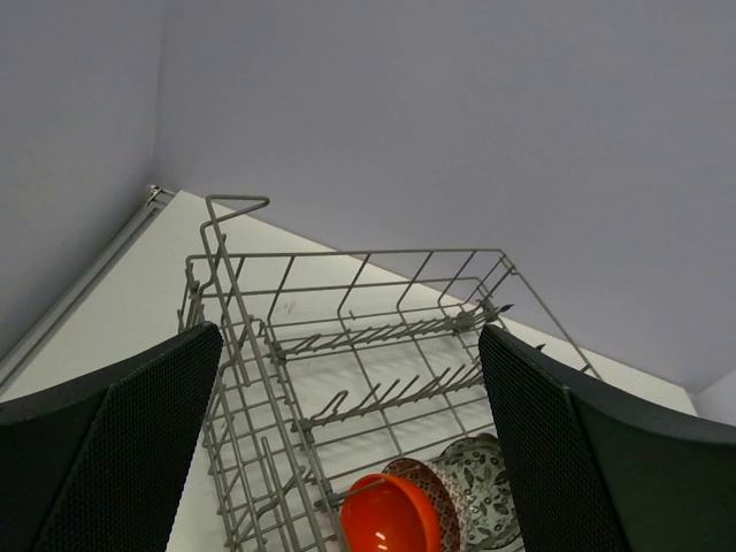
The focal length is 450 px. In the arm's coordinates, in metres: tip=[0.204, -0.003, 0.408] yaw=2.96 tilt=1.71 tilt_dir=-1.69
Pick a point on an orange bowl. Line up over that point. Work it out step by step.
Orange bowl: pixel (391, 521)
Spot straight below the gripper: below the image
Error right in the image ≈ 0.175 m
Error up in the image ≈ 0.078 m
Image right, in the arm's axes = (cos(yaw), sin(yaw)) = (cos(2.96), sin(2.96)) = (-0.984, 0.181)
Image up, in the arm's axes = (-sin(yaw), cos(yaw)) = (-0.181, -0.984)
Move = error right × image right + error up × image up = 0.175 × (-0.984, 0.181) + 0.078 × (-0.181, -0.984) = (-0.186, -0.045) m
Target = tip + move = (0.204, -0.003) + (-0.186, -0.045) = (0.018, -0.048) m
Length of the move = √((-0.186)² + (-0.045)²) = 0.191 m
Lined up to begin with (within 0.02 m)? 0.191 ≥ 0.02, so no
